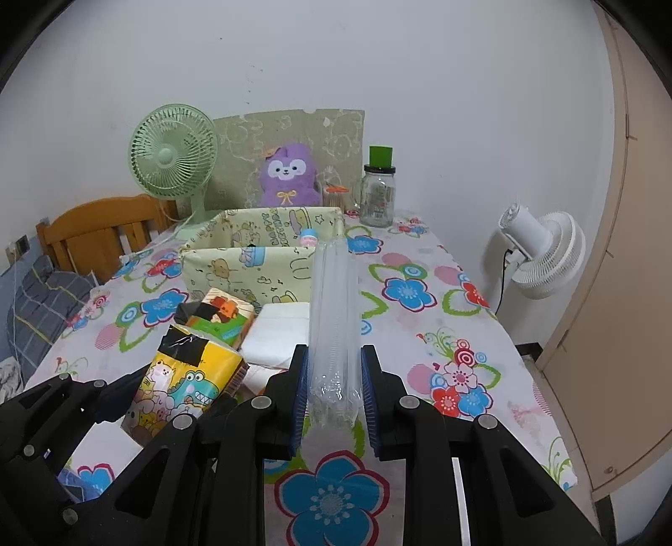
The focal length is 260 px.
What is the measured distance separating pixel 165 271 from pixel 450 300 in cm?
50.4

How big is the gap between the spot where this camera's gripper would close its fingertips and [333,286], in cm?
3.7

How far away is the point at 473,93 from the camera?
496 millimetres

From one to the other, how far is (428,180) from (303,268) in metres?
0.561

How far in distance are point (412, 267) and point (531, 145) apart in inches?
26.20

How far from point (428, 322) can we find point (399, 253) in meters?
0.193

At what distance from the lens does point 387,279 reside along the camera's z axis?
398mm

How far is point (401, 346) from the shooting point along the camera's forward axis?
282mm

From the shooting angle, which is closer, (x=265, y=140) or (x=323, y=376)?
(x=323, y=376)

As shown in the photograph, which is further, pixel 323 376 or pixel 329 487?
pixel 329 487

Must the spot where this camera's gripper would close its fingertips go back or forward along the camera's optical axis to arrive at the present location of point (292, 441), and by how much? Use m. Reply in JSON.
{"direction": "back", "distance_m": 0.061}

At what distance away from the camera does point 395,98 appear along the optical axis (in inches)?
20.77

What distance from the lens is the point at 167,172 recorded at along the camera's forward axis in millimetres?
414

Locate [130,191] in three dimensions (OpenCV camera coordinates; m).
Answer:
(-0.671, -0.318, 0.614)

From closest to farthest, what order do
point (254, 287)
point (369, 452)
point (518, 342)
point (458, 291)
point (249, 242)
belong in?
point (369, 452) < point (254, 287) < point (458, 291) < point (249, 242) < point (518, 342)

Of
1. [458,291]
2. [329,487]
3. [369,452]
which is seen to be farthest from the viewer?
[458,291]

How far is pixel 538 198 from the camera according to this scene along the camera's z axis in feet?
2.141

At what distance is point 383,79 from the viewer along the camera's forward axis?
498mm

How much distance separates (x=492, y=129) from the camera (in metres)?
0.550

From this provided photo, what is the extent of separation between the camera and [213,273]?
0.272m

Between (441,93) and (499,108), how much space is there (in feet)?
0.657

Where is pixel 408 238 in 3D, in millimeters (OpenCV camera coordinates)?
(162, -107, 539)

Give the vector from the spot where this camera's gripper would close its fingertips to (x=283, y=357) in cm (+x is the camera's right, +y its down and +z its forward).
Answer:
(-4.6, 2.5, 9.2)

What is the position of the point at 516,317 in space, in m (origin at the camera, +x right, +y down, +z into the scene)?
(0.828, 0.137, 0.961)

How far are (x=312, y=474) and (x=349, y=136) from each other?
692mm

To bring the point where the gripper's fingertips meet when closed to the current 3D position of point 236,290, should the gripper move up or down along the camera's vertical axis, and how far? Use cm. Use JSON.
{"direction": "up", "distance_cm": 3.4}

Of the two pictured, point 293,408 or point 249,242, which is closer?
point 293,408
